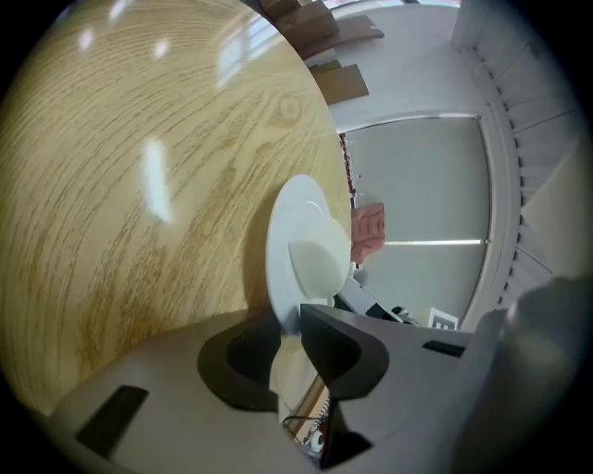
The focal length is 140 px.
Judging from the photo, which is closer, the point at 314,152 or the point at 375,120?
the point at 314,152

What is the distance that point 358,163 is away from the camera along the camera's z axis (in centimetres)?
170.3

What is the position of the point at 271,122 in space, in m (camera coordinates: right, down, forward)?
(-0.020, -0.101, 0.104)

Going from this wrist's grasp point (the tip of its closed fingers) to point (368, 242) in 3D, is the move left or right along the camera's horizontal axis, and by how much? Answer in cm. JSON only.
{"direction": "right", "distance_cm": 98.5}

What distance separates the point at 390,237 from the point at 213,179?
2212 mm

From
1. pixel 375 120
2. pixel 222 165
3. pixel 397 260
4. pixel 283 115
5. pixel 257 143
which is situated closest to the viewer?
pixel 222 165

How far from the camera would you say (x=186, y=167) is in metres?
0.053

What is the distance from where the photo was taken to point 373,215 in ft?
5.576

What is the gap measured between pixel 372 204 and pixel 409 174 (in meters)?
0.644

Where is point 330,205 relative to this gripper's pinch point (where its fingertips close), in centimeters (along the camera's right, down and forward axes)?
(5.4, -10.7, 12.3)

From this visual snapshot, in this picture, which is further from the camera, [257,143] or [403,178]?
[403,178]

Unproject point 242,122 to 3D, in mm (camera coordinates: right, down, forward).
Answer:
(-37, -80, 79)

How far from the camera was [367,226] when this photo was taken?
1.738 meters

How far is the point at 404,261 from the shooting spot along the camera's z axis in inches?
67.19

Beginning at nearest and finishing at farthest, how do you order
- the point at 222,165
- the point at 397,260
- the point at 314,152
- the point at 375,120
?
the point at 222,165 → the point at 314,152 → the point at 375,120 → the point at 397,260

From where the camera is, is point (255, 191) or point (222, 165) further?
point (255, 191)

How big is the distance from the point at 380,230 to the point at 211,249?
2078 millimetres

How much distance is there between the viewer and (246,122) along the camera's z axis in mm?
83

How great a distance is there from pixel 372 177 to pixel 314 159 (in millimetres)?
1935

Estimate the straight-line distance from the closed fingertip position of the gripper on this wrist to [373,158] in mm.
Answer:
2121

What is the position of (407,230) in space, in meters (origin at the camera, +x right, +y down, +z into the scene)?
(1.566, -0.070, 1.629)

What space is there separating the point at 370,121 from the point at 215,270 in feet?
7.492

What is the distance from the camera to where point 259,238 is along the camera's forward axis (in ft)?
0.317

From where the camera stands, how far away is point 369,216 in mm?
1705

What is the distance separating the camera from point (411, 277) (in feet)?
5.557

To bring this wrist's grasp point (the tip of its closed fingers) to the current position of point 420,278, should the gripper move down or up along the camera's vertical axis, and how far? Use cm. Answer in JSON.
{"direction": "down", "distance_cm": 58.3}

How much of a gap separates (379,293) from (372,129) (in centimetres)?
246.6
